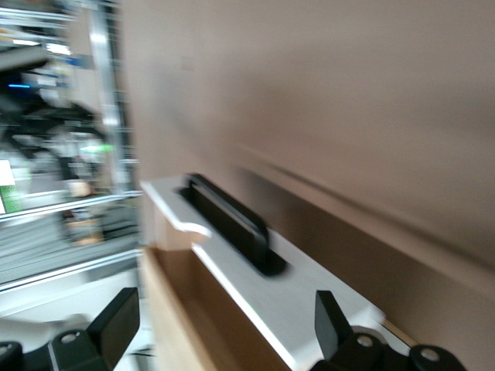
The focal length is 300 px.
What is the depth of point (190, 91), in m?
0.67
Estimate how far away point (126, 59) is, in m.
1.06
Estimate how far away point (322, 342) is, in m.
0.13
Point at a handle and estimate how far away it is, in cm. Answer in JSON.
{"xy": [230, 225], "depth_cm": 31.8}
